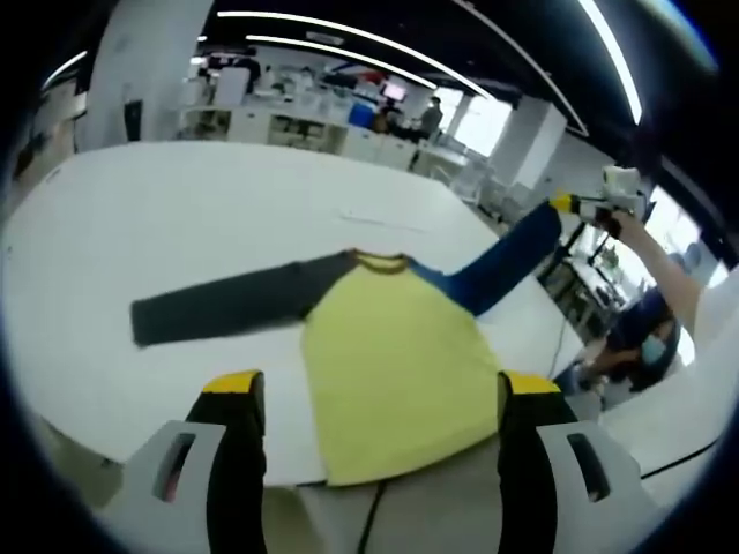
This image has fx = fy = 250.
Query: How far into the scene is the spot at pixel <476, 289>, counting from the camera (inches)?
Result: It's roughly 19.2 inches from the lens.
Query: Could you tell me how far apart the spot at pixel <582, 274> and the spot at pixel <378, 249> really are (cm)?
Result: 83.9 centimetres
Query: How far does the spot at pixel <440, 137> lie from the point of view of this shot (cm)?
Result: Its depth is about 393.5 centimetres.
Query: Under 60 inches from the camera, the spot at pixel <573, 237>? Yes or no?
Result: yes
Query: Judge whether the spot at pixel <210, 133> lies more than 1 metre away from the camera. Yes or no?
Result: yes
